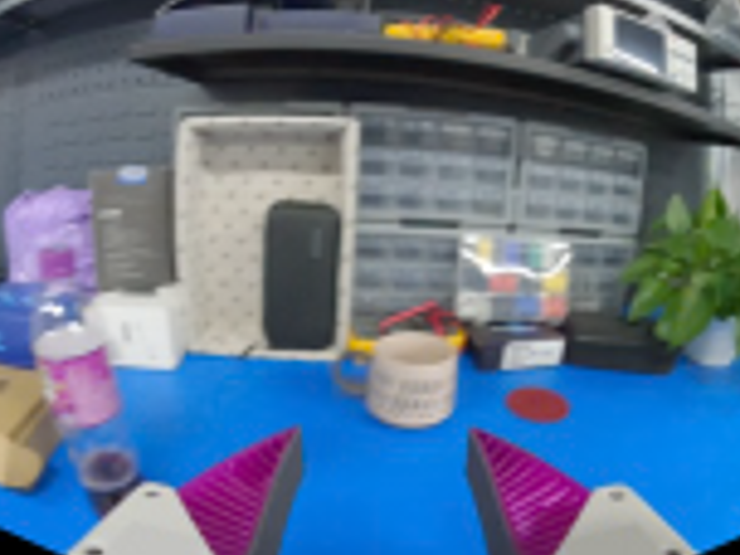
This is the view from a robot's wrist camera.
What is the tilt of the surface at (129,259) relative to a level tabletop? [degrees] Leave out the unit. 86
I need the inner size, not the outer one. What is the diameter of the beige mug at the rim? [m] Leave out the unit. 0.09
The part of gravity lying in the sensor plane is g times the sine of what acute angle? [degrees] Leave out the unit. 74
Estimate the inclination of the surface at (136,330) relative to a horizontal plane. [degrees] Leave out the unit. 88
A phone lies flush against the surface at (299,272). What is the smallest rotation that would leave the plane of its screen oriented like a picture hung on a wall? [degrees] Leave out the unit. 2
